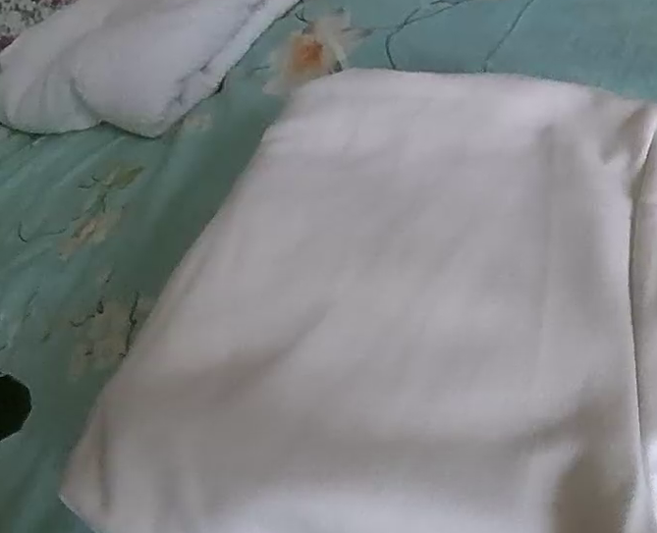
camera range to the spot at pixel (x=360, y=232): 26.6 centimetres
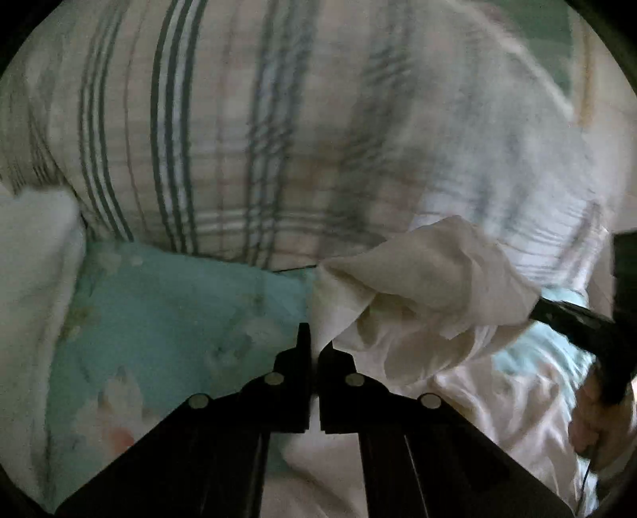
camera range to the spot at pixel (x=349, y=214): 21.3 centimetres
